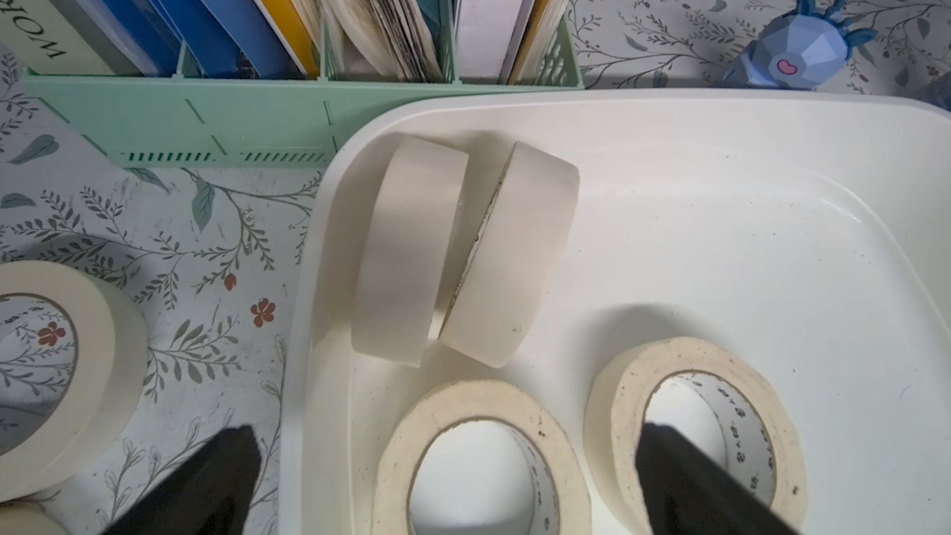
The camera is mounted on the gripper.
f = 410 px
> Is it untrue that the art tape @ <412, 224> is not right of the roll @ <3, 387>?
Yes.
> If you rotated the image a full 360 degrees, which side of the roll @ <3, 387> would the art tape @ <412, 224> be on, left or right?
Right.
